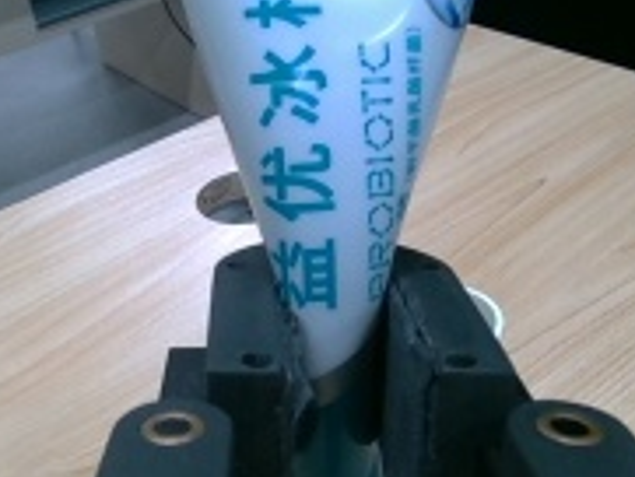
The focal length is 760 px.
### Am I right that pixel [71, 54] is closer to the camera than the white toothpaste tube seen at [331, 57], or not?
Nope.

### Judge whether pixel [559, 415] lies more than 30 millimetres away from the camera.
Yep.

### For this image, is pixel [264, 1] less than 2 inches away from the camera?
Nope.

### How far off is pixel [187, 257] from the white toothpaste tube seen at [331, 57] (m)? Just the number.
0.283

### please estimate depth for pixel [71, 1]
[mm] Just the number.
1330

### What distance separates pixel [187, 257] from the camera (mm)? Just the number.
353

